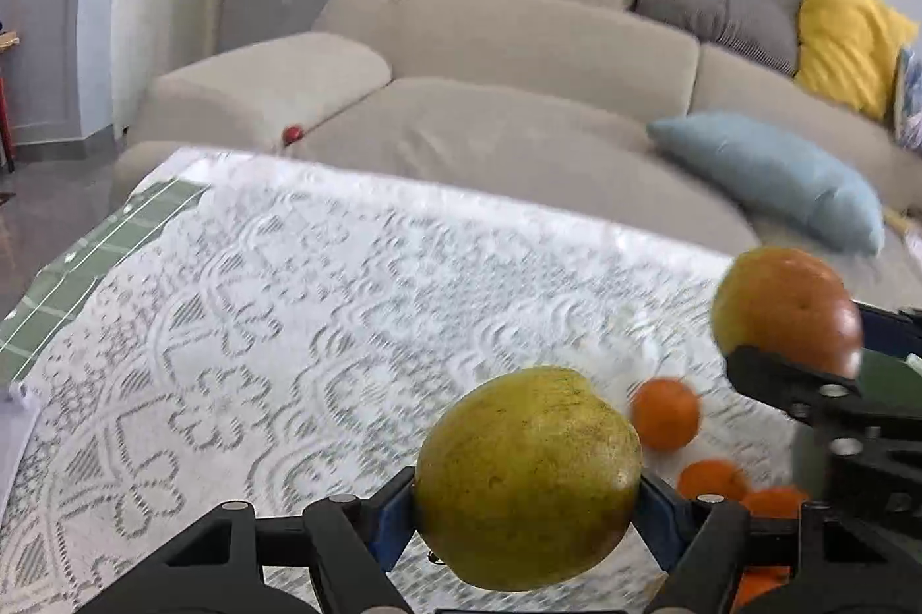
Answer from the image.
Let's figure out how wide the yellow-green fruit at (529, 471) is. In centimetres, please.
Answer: Roughly 5.9 cm.
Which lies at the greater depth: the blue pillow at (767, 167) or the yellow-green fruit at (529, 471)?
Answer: The blue pillow.
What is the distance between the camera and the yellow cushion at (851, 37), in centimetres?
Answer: Roughly 96.2 cm.
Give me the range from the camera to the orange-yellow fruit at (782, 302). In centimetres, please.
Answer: Roughly 15.8 cm.
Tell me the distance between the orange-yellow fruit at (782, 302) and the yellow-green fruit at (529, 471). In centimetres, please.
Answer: Roughly 11.1 cm.
